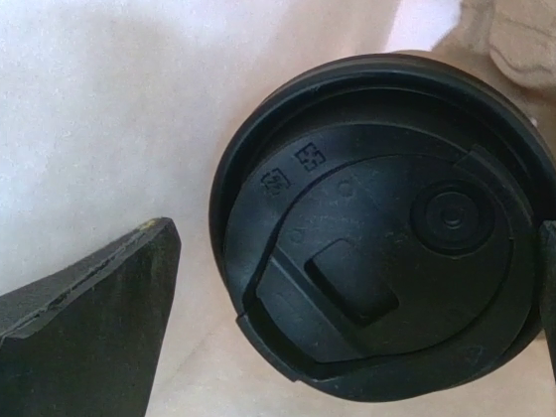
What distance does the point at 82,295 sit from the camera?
10.5 cm

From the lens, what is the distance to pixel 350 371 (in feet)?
0.510

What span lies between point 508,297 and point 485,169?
31 mm

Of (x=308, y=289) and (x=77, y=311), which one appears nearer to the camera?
(x=77, y=311)

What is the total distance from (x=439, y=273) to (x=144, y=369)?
6.7 cm

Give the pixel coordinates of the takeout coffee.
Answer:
(386, 221)

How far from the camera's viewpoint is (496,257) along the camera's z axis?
0.143 meters

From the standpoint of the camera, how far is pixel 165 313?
0.487 feet

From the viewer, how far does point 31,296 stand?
105 mm

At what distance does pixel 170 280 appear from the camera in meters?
0.151

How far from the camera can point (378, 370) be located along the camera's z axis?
155 millimetres

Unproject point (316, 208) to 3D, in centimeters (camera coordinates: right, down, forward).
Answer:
(0.9, 0.0, 14.9)

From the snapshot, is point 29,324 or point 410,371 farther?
point 410,371

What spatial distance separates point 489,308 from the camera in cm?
14.6

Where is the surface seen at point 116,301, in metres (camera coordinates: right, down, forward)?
(-0.028, 0.016, 0.119)

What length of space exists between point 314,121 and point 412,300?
4.7 cm

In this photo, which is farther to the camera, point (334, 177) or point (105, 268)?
point (334, 177)

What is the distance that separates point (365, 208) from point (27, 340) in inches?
3.12
